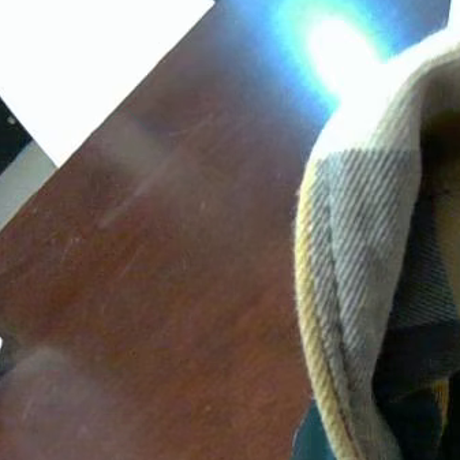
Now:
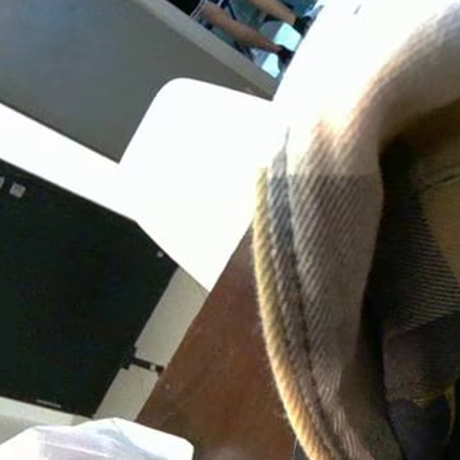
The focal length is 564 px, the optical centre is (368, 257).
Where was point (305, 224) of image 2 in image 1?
moved
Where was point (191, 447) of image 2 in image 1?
[0, 340]
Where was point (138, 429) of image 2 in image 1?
out of view
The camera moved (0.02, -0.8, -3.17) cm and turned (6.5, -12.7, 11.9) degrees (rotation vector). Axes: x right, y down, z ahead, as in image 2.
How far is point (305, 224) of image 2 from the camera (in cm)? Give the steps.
Same point in image 1: it moved, so can't triangulate
Estimated depth: about 5.2 cm
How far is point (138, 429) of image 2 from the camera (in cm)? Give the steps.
Same point in image 1: out of view, so can't triangulate
Estimated depth: about 44.7 cm
